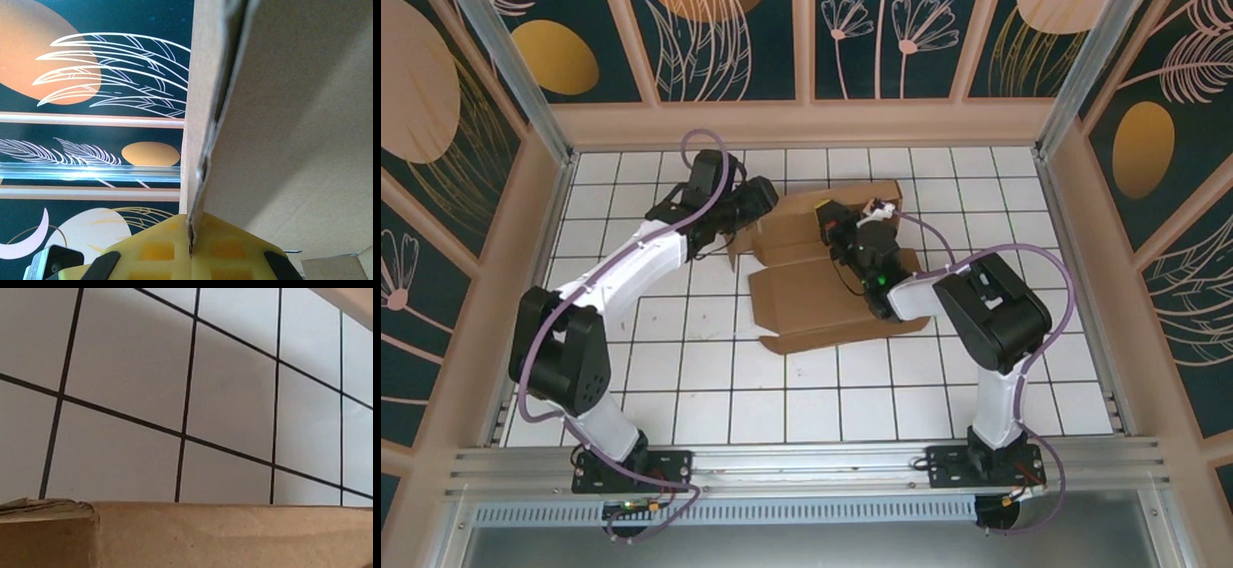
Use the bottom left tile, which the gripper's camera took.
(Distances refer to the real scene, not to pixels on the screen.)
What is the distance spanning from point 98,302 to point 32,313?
50mm

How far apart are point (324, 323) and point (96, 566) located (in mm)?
444

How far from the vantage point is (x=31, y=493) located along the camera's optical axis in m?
0.262

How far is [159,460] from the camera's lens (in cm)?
32.5

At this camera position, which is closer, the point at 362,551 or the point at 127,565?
the point at 127,565

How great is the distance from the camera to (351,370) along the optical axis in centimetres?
51.1

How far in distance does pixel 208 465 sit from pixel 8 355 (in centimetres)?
16.7

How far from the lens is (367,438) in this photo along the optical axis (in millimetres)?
507

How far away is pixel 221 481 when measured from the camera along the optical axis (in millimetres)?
359

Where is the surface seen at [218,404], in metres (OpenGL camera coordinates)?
(0.025, 0.019, -0.373)

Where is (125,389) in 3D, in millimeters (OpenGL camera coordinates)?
(-43, 26, -317)

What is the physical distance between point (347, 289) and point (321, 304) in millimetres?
57

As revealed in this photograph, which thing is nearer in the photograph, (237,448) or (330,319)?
(237,448)

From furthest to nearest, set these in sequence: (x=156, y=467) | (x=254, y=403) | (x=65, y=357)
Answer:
1. (x=254, y=403)
2. (x=156, y=467)
3. (x=65, y=357)

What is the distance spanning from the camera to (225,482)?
0.362 meters

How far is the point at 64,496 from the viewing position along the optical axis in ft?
0.900

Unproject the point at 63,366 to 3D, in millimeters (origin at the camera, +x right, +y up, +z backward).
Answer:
(-79, 39, -289)

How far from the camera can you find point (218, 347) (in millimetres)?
385

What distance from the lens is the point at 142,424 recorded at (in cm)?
32.1

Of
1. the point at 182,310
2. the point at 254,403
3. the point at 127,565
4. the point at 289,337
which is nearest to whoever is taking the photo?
the point at 127,565

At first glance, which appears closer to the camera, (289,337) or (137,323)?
(137,323)

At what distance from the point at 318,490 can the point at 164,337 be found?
0.208 meters

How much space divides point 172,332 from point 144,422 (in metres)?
0.078
